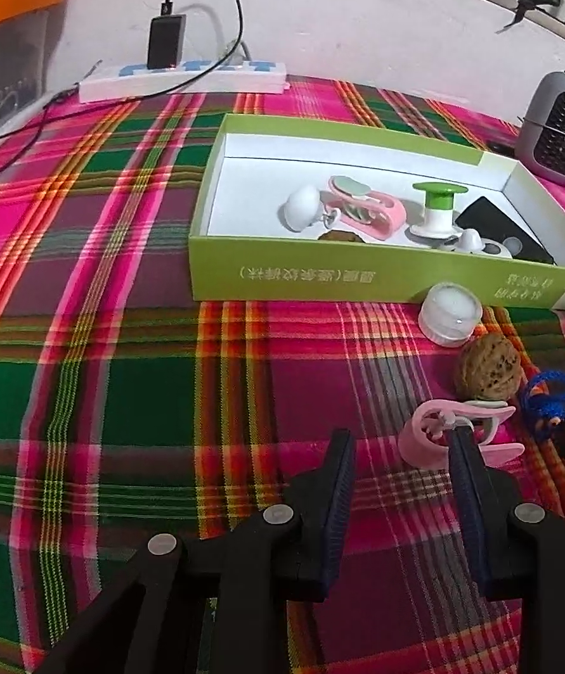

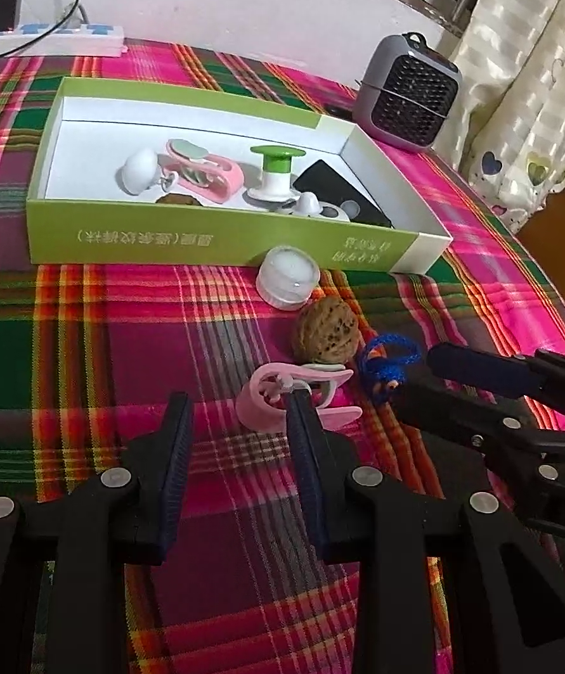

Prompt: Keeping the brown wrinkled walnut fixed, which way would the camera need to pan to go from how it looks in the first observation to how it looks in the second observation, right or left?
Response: right

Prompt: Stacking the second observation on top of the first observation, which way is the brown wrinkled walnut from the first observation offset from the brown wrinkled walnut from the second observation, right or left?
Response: right

